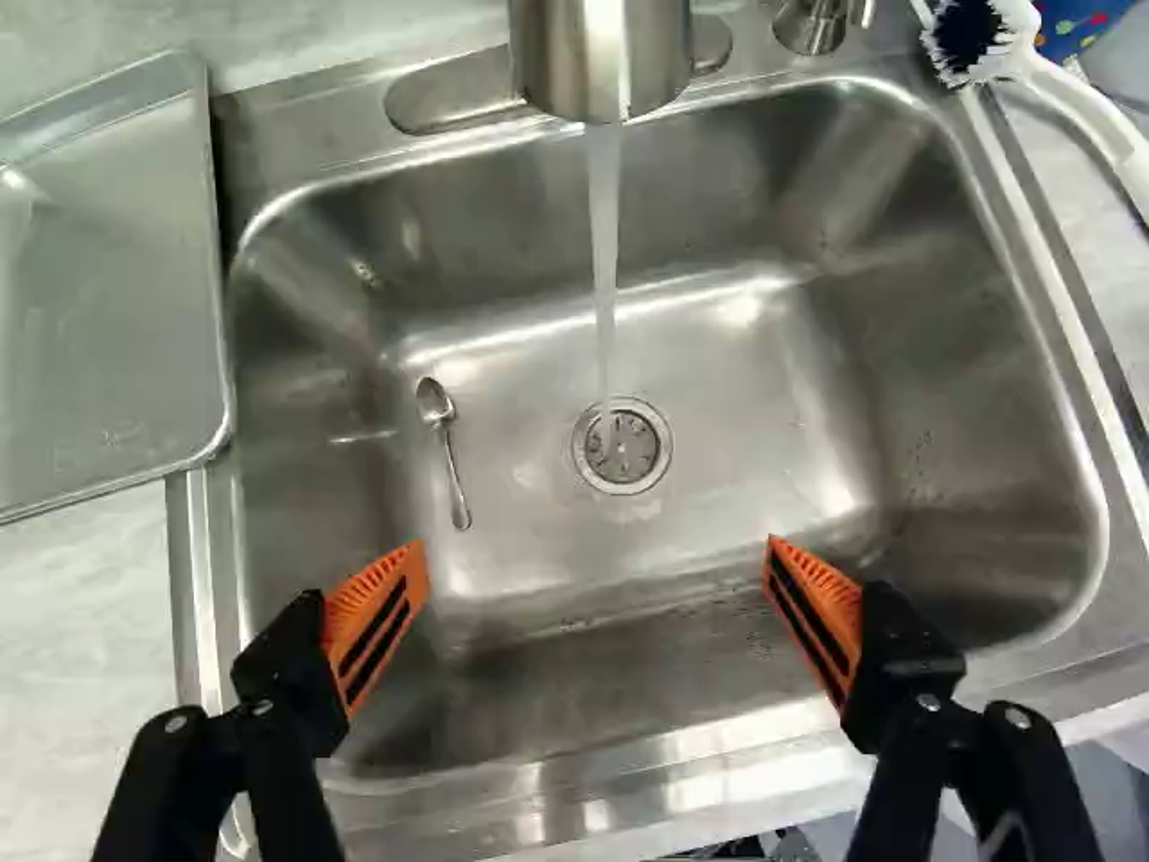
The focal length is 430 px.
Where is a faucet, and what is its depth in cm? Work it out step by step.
Position in the image: (593, 61)
Opposite edges: (512, 61), (693, 61)
Size in the image = 693 − 512 = 181 px
Actual size ≈ 4.9 cm
Depth = focal length × actual size ÷ size in the image = 430 × 4.9 ÷ 181 = 11.6 cm
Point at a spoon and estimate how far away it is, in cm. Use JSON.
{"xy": [437, 408], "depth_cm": 48.1}
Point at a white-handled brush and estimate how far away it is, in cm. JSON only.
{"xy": [979, 40], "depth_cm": 27.1}
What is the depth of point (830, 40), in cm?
31.1
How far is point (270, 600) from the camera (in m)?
0.280
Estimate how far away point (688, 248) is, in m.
0.448
